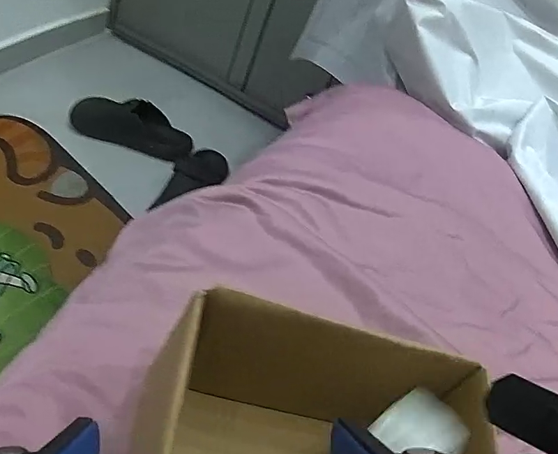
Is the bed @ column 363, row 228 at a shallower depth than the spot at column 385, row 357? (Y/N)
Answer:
N
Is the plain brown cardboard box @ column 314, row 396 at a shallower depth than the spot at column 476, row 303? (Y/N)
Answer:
Y
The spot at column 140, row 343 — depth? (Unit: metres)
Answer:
0.281 m
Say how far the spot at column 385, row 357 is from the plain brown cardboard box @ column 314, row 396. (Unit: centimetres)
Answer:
5.1 cm
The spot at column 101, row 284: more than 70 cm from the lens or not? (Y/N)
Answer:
N
